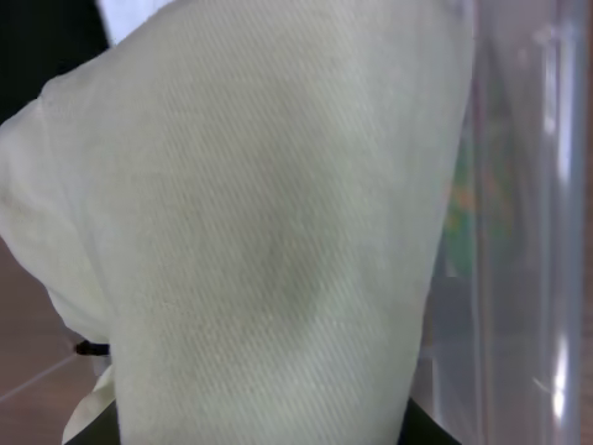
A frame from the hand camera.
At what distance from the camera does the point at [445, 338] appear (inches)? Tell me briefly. The point at [445, 338] lies at roughly 9.5 in from the camera.
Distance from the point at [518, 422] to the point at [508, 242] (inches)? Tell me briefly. Taking depth into account, the point at [508, 242] and the point at [518, 422] are 4.4 in apart.
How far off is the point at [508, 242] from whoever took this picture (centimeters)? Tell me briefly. The point at [508, 242] lies at roughly 22.3 cm from the camera.
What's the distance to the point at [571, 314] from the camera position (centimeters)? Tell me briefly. The estimated depth of the point at [571, 314] from the camera is 22.6 cm.
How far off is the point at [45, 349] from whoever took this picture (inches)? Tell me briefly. The point at [45, 349] lies at roughly 12.1 in from the camera.
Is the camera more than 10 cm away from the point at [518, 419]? Yes
